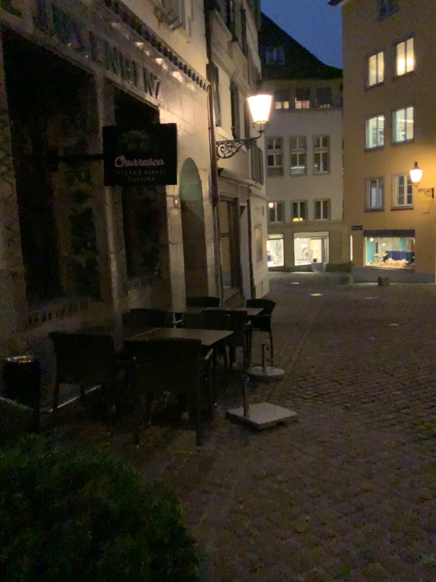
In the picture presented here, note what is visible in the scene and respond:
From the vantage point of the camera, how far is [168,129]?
4934 mm

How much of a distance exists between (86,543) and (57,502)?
0.34ft

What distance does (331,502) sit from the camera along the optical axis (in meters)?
2.54

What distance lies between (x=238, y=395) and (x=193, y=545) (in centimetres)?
334

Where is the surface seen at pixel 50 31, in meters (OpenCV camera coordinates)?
(-1.49, -2.25, 4.27)

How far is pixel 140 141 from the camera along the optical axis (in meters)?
4.86

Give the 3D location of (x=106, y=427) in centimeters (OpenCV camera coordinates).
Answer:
(-87, 112, 377)

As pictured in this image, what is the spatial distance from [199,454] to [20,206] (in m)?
2.35

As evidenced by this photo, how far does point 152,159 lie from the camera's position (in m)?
4.83

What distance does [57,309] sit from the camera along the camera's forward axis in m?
4.73

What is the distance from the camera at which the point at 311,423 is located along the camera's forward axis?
3793 millimetres

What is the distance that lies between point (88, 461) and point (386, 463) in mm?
2406

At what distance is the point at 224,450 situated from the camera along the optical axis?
333 cm

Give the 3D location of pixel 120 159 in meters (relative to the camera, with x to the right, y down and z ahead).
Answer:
(-0.98, -1.27, 4.86)

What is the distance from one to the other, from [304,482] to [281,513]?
1.29 feet

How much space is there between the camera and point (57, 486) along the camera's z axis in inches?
41.3

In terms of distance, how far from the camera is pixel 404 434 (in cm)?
344
